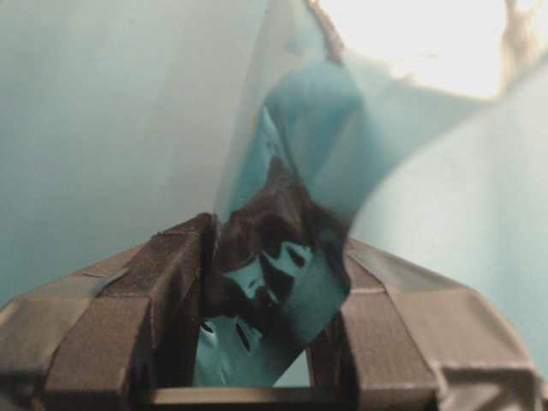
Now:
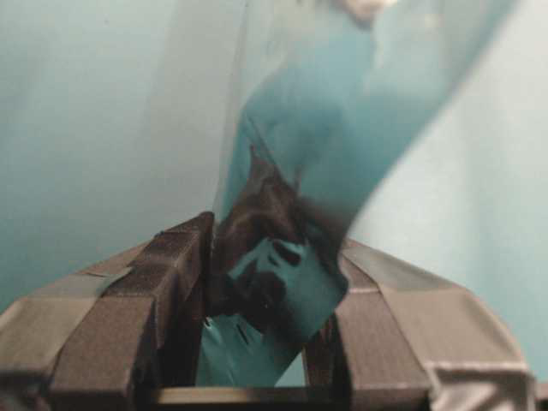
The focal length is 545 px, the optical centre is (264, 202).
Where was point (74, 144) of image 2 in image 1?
[85, 145]
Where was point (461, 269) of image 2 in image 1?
[475, 272]
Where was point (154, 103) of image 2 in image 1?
[165, 104]
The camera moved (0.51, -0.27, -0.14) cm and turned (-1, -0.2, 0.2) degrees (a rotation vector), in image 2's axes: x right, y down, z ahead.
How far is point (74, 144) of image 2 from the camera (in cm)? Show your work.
Same point in image 1: (85, 145)
Lens distortion: small
Without the rotation = (85, 145) rotated by (1, 0.2, -0.2) degrees = (87, 136)
Disparity in x = 87 - 74 = 13 px
Pixels from centre = 87 - 264 = -177 px
Depth = (focal length × move right - pixels from centre × move ahead) / disparity = (545 × 0.51 - (-177) × (-0.14)) / 13 = (277.95 - 24.78) / 13 = 253.17 / 13 = 19.5 cm
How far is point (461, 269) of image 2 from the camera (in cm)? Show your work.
Same point in image 1: (475, 272)
Lens distortion: small
Without the rotation = (475, 272) rotated by (1, 0.2, -0.2) degrees = (477, 262)
Disparity in x = 477 - 461 = 16 px
Pixels from centre = 477 - 264 = 213 px
Depth = (focal length × move right - pixels from centre × move ahead) / disparity = (545 × 0.51 - 213 × (-0.14)) / 16 = (277.95 - (-29.82)) / 16 = 307.77 / 16 = 19.2 cm
